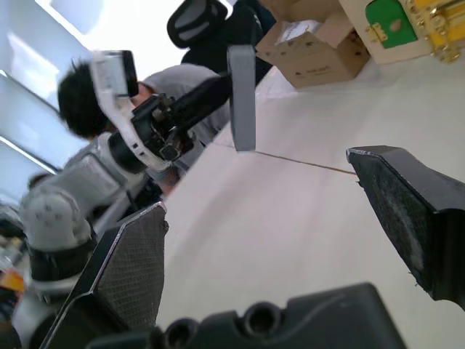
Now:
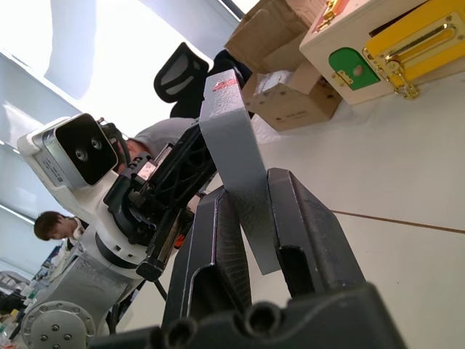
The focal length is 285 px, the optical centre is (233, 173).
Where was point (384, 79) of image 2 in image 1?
[423, 38]
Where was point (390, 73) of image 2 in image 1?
[432, 30]
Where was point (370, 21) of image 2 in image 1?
out of view
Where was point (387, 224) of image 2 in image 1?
hidden
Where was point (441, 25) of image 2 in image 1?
out of view
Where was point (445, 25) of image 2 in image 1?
out of view
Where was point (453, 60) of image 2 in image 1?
out of view
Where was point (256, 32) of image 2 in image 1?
out of view
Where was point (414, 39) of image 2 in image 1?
out of view
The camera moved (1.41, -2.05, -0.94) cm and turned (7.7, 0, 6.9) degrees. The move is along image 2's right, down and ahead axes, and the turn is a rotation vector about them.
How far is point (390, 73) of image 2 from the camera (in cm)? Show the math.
Same point in image 1: (432, 30)
Lens distortion: small
Corrected for the turn = (432, 30) rotated by (-7.7, 0, -6.9) degrees = (405, 54)
Disparity in y = 54 - 73 = -19 px
Pixels from centre = 54 - 173 = -119 px
Depth = (focal length * move down - pixels from centre * move ahead) / disparity = (285 * (-2.05) - (-119) * (-0.94)) / (-19) = (-584.25 - 111.86) / (-19) = -696.11 / (-19) = 36.6 cm
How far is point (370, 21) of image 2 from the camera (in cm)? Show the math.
Same point in image 1: out of view, so can't triangulate
Depth: about 33.5 cm
